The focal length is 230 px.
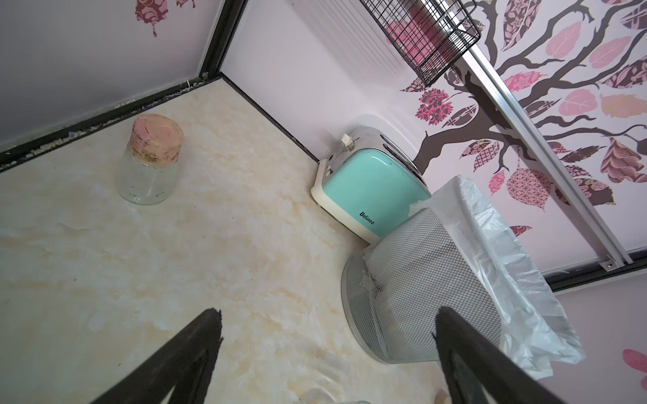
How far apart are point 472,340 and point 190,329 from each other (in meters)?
0.092

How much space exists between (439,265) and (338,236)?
244 millimetres

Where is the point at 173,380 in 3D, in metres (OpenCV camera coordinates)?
(-0.044, 0.050, 0.064)

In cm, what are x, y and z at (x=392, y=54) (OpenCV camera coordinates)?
(14.7, -28.9, 49.6)

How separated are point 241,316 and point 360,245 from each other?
0.325m

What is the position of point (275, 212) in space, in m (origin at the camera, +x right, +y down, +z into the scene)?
(-0.099, 0.034, 0.444)

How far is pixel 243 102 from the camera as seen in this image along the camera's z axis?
21.59 inches

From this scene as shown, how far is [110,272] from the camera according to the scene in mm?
252

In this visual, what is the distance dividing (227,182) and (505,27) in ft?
1.981

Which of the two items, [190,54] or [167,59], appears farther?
[190,54]

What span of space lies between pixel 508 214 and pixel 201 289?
32.66 inches

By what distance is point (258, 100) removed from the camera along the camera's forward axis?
1.982 feet

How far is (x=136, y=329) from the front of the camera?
244mm

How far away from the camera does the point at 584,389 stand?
1.984 ft

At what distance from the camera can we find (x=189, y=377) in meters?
0.076

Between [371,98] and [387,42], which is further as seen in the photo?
[371,98]

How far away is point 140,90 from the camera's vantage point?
0.414 meters

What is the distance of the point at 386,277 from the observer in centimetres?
43.7

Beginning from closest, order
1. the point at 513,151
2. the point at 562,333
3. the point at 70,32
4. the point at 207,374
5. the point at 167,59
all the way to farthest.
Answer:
1. the point at 207,374
2. the point at 70,32
3. the point at 562,333
4. the point at 167,59
5. the point at 513,151

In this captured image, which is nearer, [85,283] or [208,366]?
[208,366]

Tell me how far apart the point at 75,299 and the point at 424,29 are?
641mm

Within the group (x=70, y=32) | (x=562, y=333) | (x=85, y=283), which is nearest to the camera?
(x=85, y=283)

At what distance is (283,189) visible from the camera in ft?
1.601
